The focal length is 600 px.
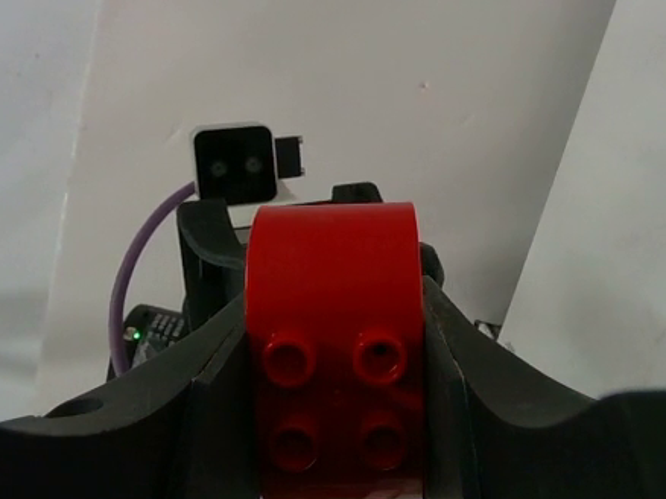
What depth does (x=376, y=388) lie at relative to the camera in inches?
4.24

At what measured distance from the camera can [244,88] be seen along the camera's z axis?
27.56 inches

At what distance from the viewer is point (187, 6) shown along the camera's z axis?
2.191 feet

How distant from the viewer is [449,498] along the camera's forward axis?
0.275 ft

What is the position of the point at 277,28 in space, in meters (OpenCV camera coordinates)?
(-0.064, -0.253, 0.677)

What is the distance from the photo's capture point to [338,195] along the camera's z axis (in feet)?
1.004

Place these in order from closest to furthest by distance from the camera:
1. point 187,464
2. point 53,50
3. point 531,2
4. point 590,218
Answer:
point 187,464 → point 590,218 → point 531,2 → point 53,50

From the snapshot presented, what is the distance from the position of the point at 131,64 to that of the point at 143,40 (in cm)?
3.1

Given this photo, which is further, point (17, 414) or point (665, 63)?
point (17, 414)

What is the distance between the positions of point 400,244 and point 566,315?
0.500 m

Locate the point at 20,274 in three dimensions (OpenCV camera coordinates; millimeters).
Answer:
(-406, 32, 805)

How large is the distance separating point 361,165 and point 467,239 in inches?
6.66

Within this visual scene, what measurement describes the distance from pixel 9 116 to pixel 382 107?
1.480 feet

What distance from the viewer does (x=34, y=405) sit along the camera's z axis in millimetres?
844

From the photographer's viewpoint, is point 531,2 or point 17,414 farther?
point 17,414

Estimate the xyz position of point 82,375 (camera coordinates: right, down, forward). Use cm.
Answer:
(-33.0, 16.5, 82.3)

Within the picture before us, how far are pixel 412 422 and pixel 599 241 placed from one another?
18.80 inches

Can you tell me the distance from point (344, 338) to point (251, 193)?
0.743ft

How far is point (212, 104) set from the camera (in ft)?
2.315

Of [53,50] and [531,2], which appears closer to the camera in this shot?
[531,2]

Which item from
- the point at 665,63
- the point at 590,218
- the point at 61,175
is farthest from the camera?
the point at 61,175

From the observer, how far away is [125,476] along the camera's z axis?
0.187 ft

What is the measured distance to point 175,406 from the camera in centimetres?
7.5
